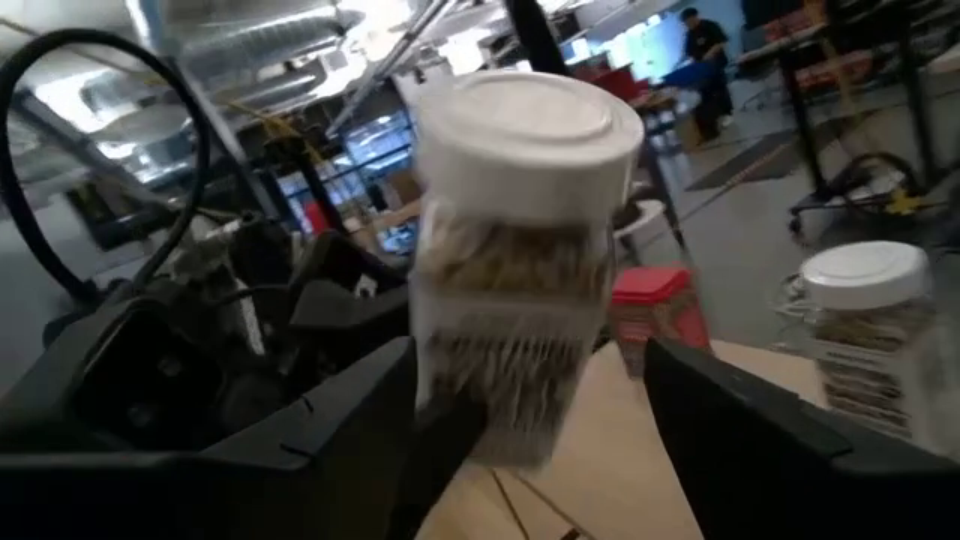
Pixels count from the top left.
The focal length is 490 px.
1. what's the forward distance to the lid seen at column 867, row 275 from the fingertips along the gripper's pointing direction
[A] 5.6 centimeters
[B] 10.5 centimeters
[B] 10.5 centimeters
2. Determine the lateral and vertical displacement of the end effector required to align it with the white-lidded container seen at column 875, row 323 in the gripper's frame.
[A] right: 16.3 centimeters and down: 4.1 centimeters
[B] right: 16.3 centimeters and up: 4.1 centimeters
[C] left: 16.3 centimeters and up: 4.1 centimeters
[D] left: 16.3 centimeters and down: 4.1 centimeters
[A] right: 16.3 centimeters and down: 4.1 centimeters
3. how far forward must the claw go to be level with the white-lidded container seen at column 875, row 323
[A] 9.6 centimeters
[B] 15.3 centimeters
[A] 9.6 centimeters
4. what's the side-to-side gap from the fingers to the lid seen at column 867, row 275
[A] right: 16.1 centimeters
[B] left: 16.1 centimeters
[A] right: 16.1 centimeters
